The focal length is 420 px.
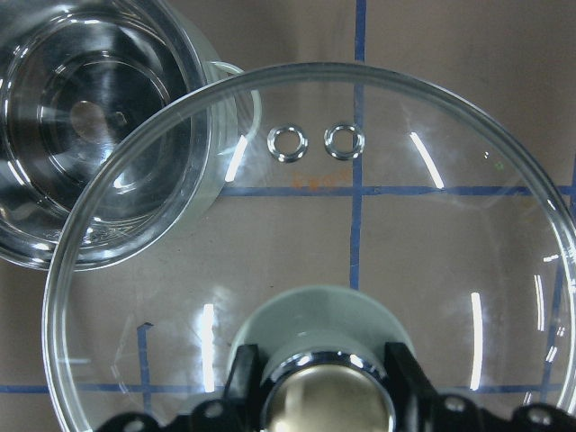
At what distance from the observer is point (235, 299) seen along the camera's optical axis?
1.561 feet

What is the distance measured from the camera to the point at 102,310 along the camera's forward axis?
482mm

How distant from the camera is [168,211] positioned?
33.1 centimetres

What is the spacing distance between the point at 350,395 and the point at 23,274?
47.6 cm

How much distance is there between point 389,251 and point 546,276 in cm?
17.8

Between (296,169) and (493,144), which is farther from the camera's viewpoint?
(296,169)

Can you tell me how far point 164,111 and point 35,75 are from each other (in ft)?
0.957

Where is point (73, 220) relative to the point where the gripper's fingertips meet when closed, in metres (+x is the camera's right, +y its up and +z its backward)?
(-0.105, 0.056, -0.020)

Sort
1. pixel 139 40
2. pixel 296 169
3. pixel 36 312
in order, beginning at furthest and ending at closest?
pixel 36 312 → pixel 296 169 → pixel 139 40

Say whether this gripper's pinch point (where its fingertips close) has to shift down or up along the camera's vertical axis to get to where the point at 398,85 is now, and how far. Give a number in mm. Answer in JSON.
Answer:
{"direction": "up", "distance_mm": 113}

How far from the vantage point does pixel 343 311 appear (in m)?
0.153

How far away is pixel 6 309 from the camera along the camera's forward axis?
0.483 m

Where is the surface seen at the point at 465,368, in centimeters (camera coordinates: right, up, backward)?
(20.5, -17.8, -48.6)

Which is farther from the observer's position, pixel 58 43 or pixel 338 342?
pixel 58 43

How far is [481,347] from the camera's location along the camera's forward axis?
481mm

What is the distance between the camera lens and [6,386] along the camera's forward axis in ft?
1.644

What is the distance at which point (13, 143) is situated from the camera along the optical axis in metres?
0.391

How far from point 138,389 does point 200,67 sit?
0.387 meters

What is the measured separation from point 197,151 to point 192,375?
304 mm

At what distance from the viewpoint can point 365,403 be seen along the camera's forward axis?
0.406ft

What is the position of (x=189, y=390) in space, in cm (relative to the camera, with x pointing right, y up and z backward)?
(-11.9, -20.7, -49.6)

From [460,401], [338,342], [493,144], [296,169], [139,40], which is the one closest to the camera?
[460,401]

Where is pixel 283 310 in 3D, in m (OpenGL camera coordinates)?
(-0.002, -0.035, -0.156)

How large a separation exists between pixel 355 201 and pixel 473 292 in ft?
0.558

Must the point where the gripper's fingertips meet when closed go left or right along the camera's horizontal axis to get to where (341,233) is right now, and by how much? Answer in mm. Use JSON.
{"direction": "right", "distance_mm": 45}

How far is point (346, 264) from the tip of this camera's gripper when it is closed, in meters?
0.311
